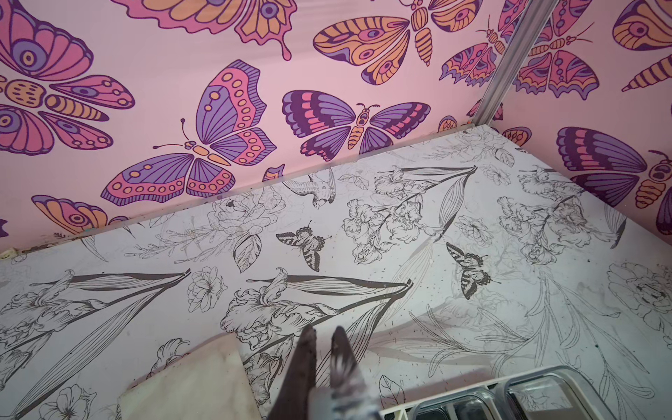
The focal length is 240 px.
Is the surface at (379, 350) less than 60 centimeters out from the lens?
Yes.
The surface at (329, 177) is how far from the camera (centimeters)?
Approximately 50.7 centimeters.
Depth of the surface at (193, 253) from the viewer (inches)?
The depth is 15.1 inches.
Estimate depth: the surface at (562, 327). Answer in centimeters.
32.1 centimeters from the camera.
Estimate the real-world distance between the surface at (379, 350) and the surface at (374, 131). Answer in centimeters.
43.2 centimeters or so.
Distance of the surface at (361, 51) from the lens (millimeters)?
Maybe 430 millimeters.
